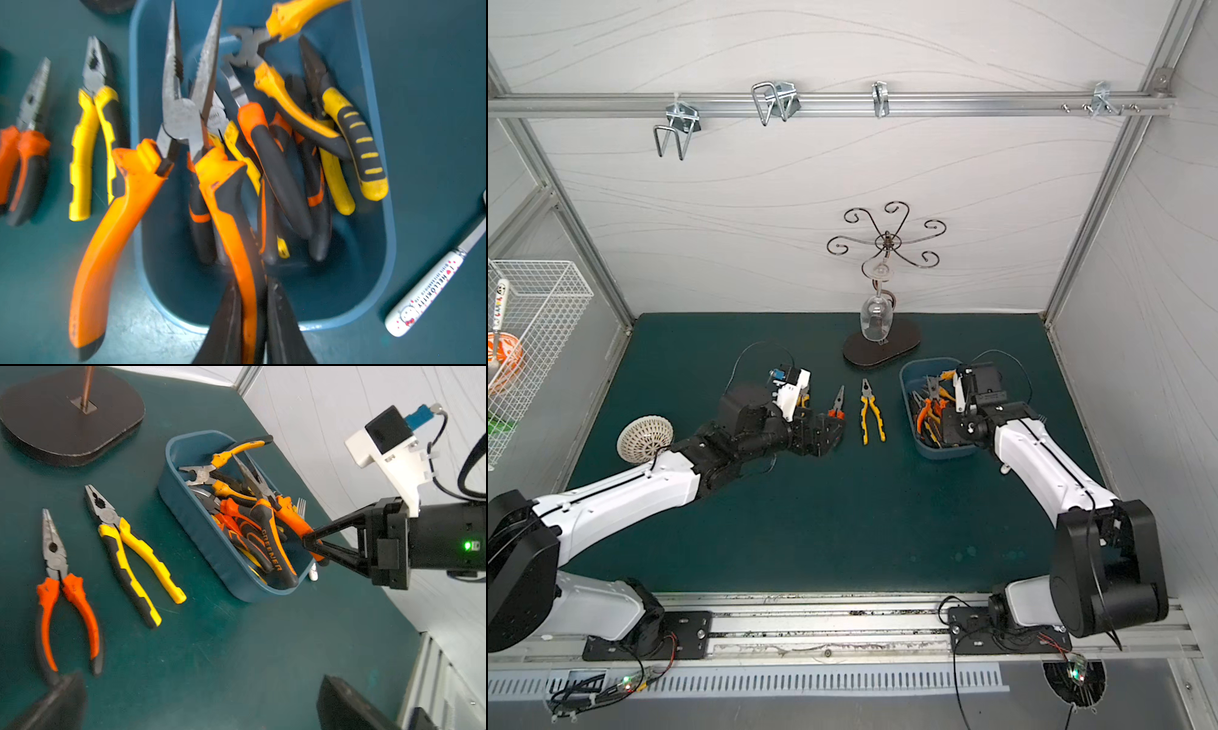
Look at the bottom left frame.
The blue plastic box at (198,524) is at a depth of 31.1 centimetres.
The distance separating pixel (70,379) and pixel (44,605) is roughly 31.4 centimetres.
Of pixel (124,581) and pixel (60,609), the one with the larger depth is pixel (124,581).
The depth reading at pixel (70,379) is 32.4 centimetres.
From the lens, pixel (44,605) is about 19.1 centimetres away.
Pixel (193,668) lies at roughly 26.3 centimetres from the camera.
